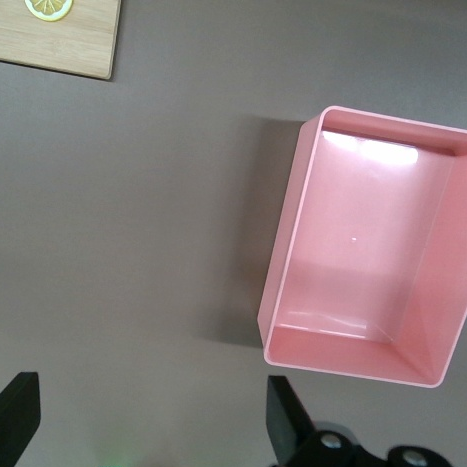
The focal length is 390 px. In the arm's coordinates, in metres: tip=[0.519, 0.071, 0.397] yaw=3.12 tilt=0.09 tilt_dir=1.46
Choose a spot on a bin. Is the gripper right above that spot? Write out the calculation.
Bin: pixel (282, 260)
Going straight down, the gripper lands at: (174, 226)
Gap right in the picture ≈ 0.136 m
Gap up in the picture ≈ -0.031 m
Picture right, in the arm's axes = (cos(yaw), sin(yaw)) = (cos(3.12), sin(3.12)) = (-1.000, 0.022)
Picture up, in the arm's axes = (-sin(yaw), cos(yaw)) = (-0.022, -1.000)
Move = gap right × picture right + gap up × picture up = 0.136 × (-1.000, 0.022) + (-0.031) × (-0.022, -1.000) = (-0.135, 0.034) m
New position = tip + move = (0.519, 0.071) + (-0.135, 0.034) = (0.384, 0.105) m
Distance to move = √((-0.135)² + 0.034²) = 0.139 m
Lined up (within 0.02 m)? 0.139 ≥ 0.02, so no
